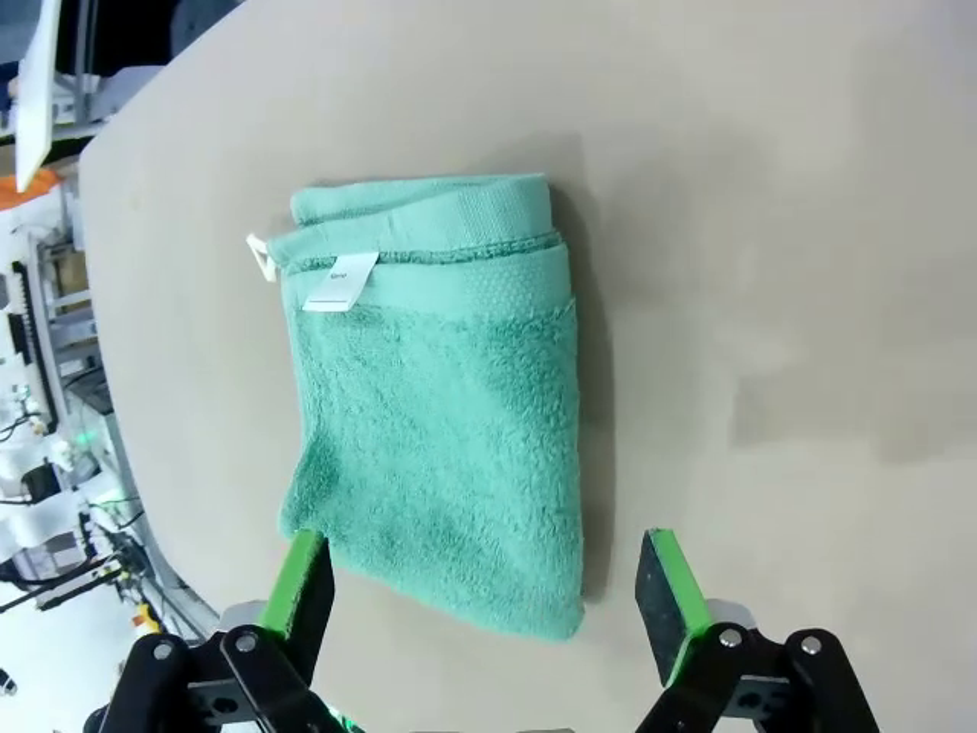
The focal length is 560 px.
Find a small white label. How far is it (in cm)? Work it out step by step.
Pixel: (338, 293)
Endpoints: (322, 312), (366, 253)
Span in pixels = √((366 - 322)² + (312 - 253)²) = 74 px
Real span ≈ 3.1 cm
Depth = focal length × real span / span in pixels = 560 × 3.1 / 74 = 23.5 cm
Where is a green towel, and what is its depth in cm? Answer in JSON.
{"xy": [438, 474], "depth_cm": 23.2}
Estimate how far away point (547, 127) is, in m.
0.18
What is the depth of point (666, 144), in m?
0.16
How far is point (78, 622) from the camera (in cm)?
229.0
